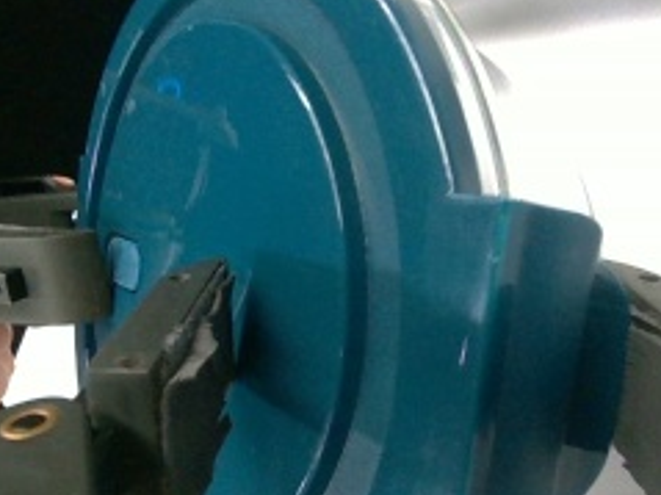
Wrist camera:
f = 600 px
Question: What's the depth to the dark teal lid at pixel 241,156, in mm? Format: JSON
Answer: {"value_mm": 101}

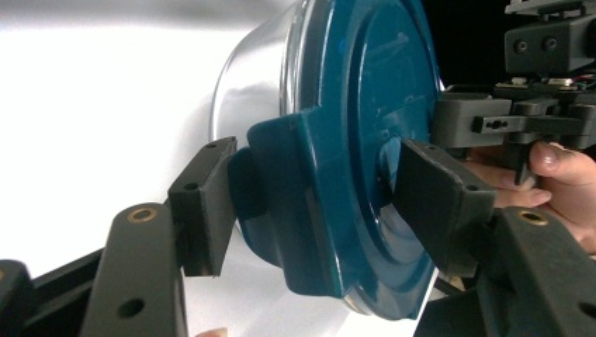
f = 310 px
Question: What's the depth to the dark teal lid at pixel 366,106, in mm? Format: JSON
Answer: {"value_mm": 101}

